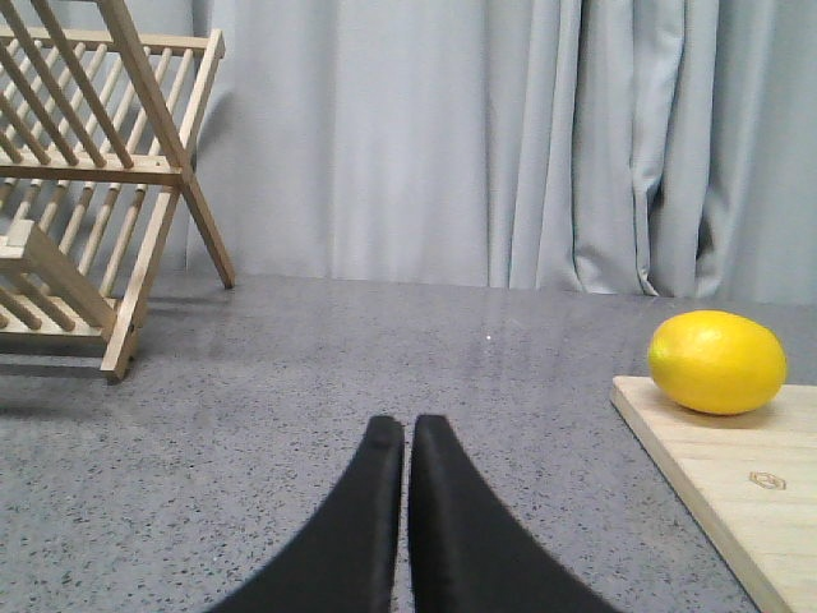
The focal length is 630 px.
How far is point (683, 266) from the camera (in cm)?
76.7
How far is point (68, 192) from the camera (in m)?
0.613
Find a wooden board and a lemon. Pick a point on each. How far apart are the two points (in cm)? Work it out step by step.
Wooden board: at (742, 471), depth ≈ 33.4 cm
Lemon: at (716, 360), depth ≈ 36.6 cm
Difference in the image plane ≈ 5.4 cm
Depth difference = 36.6 - 33.4 = 3.2 cm
Distance = √(difference in the image plane² + depth difference²) = √(5.4² + 3.2²) = 6.3 cm
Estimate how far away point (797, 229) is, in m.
0.781
